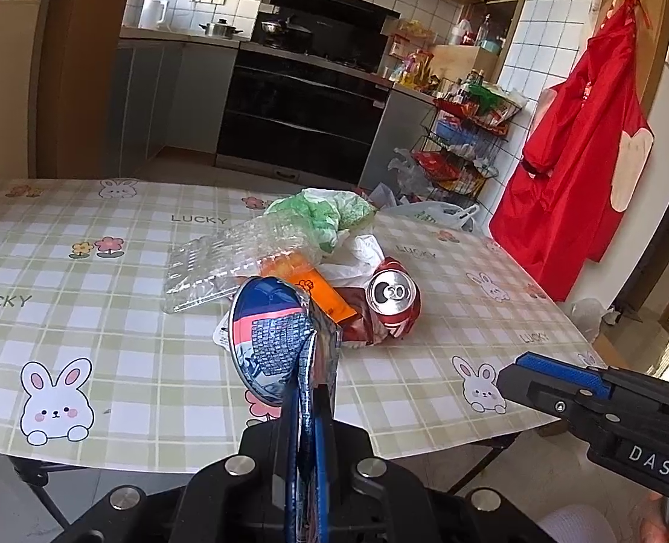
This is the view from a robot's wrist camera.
**Distance of pixel column 273, row 99 relative to pixel column 417, row 175?
A: 7.50 meters
B: 0.94 meters
C: 1.87 meters
D: 3.75 meters**
B

**Depth check: is pixel column 588, row 414 in front of pixel column 417, row 175 from the camera's point of view?
A: Yes
B: No**
A

**Please report the distance between the lens and pixel column 241, row 260.
A: 0.80 meters
B: 1.14 meters
C: 0.56 meters
D: 0.39 meters**
D

**Work out which of pixel column 273, row 99 and pixel column 564, row 203 is closer to the camera.
A: pixel column 273, row 99
B: pixel column 564, row 203**
B

